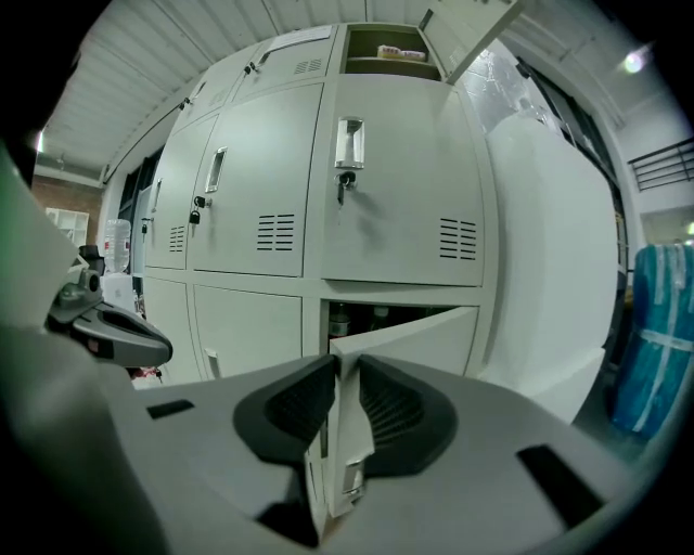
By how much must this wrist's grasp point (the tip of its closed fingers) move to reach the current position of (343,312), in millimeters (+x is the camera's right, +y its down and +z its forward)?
(1, 43, 295)

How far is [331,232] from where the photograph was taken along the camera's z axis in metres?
0.227

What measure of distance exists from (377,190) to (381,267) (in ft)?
0.369

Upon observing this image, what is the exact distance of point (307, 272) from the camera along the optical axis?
0.827 feet

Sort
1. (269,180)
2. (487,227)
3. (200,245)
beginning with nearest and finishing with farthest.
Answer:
(487,227)
(269,180)
(200,245)

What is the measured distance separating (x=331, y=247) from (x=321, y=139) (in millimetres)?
201

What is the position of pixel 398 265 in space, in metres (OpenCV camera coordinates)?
(0.075, -0.013, 0.225)

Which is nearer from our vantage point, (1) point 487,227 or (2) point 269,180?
(1) point 487,227

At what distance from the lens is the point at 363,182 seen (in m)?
0.220

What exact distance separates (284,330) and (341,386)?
0.184 metres

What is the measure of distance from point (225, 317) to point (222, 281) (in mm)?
71

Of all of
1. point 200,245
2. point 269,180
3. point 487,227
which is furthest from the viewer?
point 200,245

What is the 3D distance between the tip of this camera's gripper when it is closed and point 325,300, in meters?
0.156

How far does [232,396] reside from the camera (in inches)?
1.58

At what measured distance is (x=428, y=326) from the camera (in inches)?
5.73

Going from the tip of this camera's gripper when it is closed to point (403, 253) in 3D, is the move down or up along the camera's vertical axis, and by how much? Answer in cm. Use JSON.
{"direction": "up", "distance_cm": 8.3}

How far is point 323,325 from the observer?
0.266 meters

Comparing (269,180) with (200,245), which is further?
(200,245)

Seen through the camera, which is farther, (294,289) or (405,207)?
(294,289)

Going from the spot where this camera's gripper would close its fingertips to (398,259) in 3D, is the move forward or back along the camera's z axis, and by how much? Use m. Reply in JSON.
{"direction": "forward", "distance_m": 0.118}

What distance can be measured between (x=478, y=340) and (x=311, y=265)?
12.31 inches

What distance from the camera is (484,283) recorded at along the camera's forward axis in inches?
8.70

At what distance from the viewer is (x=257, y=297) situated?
26.3cm

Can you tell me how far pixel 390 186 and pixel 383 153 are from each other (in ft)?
0.195

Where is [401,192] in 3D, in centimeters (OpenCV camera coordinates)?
(8.3, -12.1, 21.9)

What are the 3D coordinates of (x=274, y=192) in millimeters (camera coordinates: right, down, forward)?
(-121, -141, 251)

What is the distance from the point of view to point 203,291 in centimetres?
27.8
